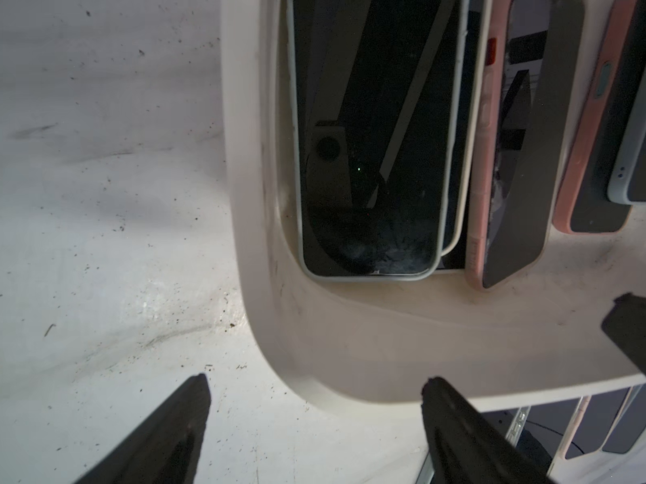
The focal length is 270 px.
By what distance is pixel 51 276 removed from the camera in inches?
5.11

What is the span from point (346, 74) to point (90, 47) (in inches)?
4.29

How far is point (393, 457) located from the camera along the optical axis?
23.8 cm

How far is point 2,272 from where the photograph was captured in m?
0.12

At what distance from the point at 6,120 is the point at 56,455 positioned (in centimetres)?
16.8

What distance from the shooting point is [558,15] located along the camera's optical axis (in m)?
0.16

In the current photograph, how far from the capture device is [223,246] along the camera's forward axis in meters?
0.15

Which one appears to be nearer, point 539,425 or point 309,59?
point 309,59

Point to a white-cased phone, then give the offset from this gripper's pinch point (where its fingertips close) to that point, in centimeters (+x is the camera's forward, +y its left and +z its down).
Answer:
(374, 146), offset (3.5, -2.6, -9.2)

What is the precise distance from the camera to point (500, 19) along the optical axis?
128 mm

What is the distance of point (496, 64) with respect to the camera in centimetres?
13.4

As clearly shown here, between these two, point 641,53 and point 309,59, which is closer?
point 309,59

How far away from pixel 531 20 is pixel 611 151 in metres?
0.12

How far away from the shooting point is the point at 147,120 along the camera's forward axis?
12.4cm

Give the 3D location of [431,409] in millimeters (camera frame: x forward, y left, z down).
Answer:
(96, -38, 55)

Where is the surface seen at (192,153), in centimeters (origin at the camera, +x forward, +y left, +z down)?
(13.3, 6.4, -4.1)

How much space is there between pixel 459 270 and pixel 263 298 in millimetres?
152

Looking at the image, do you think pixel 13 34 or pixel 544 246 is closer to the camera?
pixel 13 34
